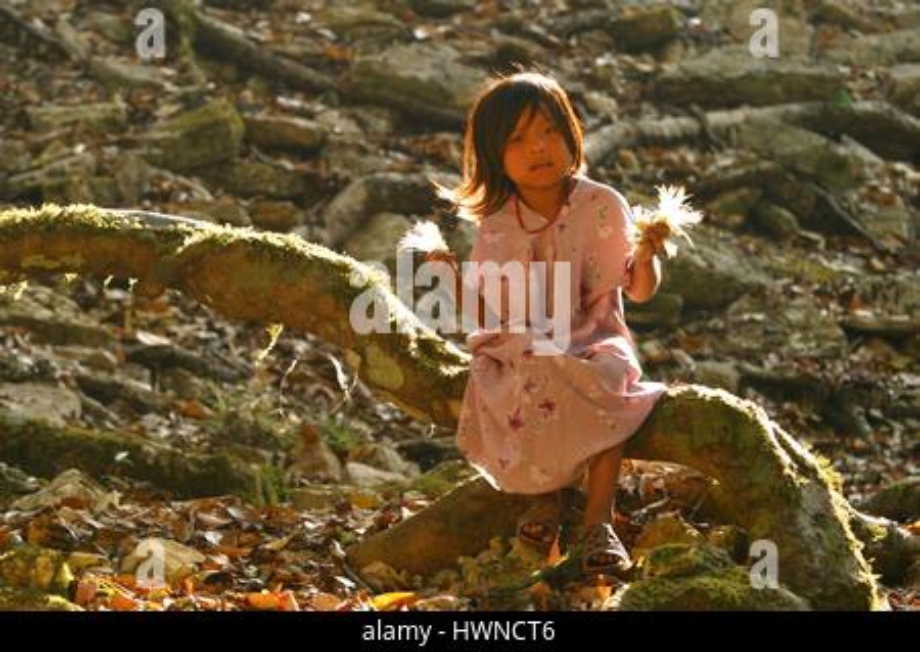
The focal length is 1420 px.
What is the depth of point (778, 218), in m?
10.87
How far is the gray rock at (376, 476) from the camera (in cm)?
722.3
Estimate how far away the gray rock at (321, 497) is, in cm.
619.5
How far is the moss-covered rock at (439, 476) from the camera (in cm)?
634.4
